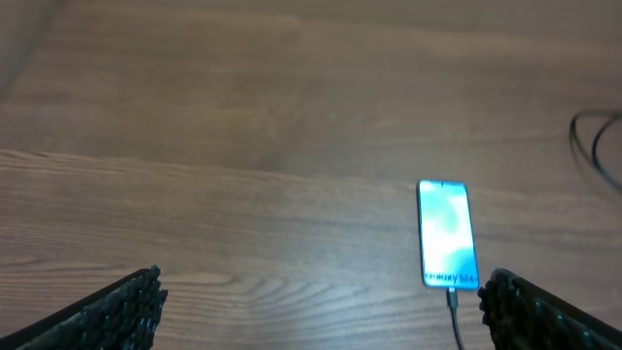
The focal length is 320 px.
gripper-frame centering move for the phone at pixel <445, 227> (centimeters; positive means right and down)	[19.7, 20.0]
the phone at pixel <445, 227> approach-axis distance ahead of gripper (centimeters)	31.2
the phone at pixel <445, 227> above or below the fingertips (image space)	above
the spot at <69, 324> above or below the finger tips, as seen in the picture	below
